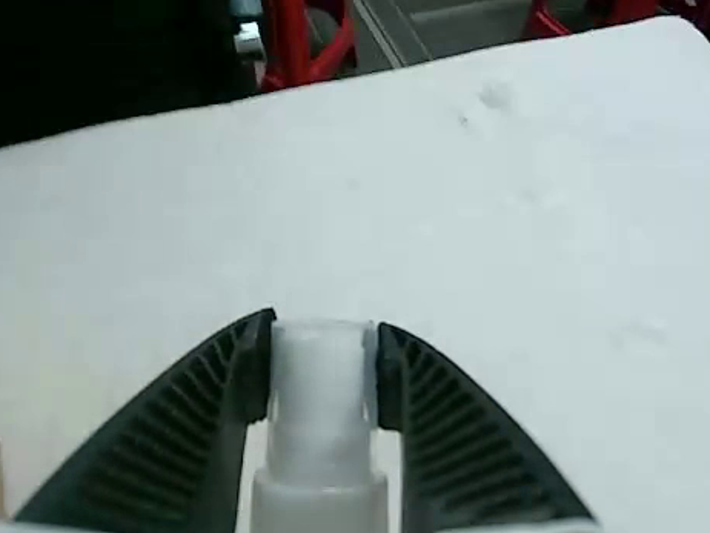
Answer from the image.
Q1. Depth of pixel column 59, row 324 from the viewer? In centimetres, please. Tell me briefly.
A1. The camera sees pixel column 59, row 324 at a depth of 39.1 cm.

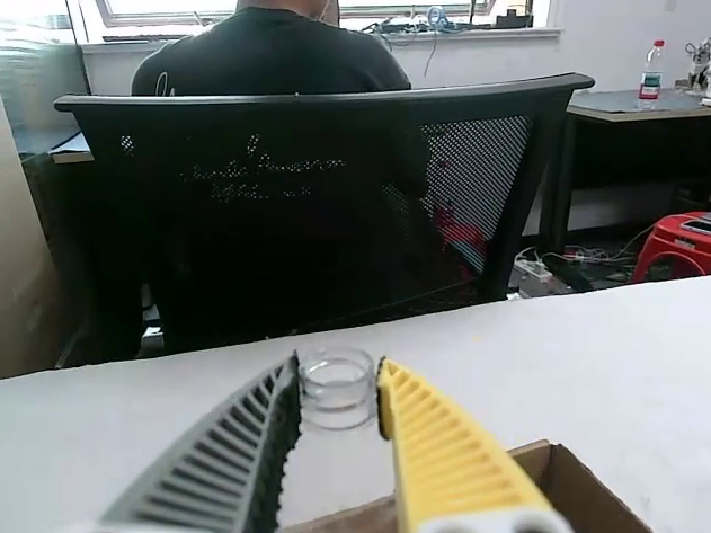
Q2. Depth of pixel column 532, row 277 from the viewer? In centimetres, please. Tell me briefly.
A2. The camera sees pixel column 532, row 277 at a depth of 206.4 cm.

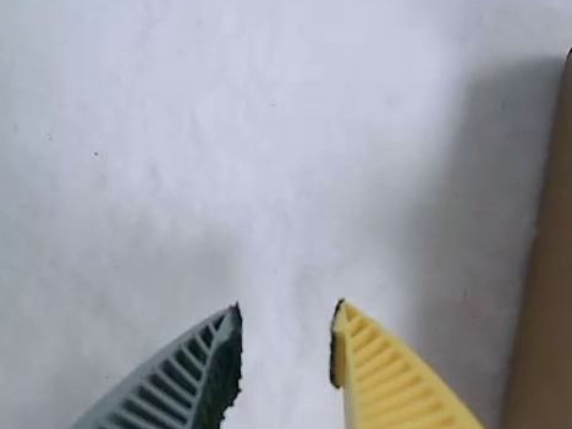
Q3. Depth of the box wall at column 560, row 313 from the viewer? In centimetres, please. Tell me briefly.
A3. The camera sees the box wall at column 560, row 313 at a depth of 14.7 cm.

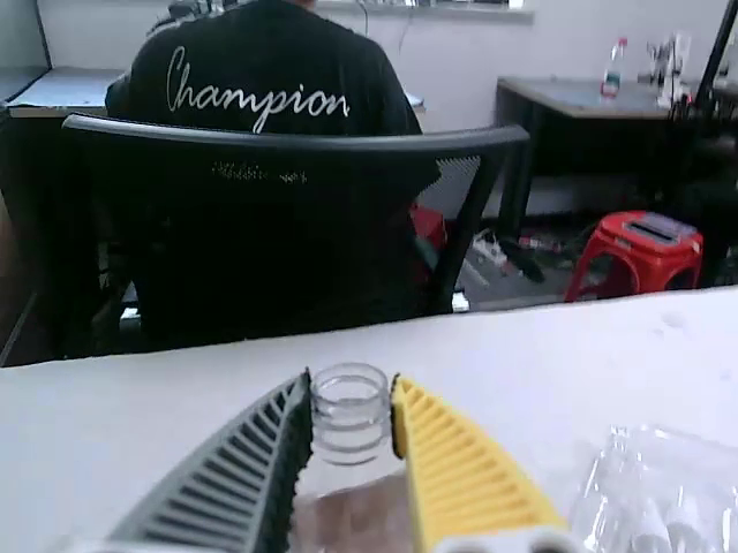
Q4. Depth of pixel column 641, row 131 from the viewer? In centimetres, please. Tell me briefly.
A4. The camera sees pixel column 641, row 131 at a depth of 227.1 cm.

